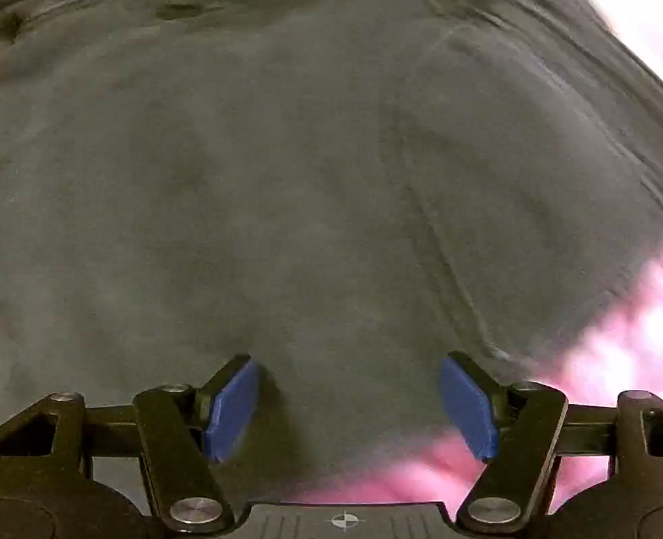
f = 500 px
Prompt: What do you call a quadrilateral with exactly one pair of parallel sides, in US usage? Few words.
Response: A trapezoid

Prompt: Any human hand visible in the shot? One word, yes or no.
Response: No

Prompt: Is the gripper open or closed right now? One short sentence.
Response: The gripper is open.

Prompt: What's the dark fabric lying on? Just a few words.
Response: A pink and white surface

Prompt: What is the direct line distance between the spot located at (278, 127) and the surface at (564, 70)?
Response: 10.9 cm.

